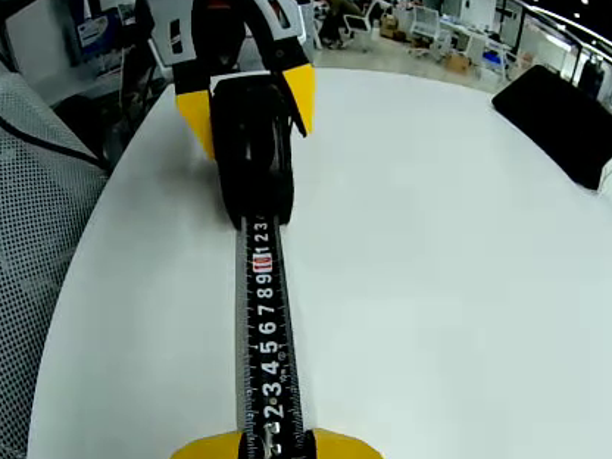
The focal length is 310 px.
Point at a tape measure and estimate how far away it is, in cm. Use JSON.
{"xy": [275, 433], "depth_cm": 11.3}
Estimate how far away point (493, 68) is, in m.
2.694
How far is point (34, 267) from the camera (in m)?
0.181
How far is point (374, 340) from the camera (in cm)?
14.2
